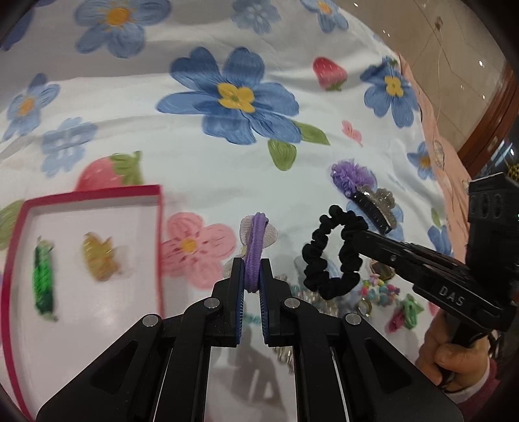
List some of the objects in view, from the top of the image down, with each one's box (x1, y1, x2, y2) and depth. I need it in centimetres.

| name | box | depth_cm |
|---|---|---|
| purple flower hair accessory | [331, 160, 375, 198] | 30.1 |
| silver hair clip | [352, 186, 397, 234] | 27.3 |
| yellow hair claw clip | [82, 232, 120, 281] | 13.1 |

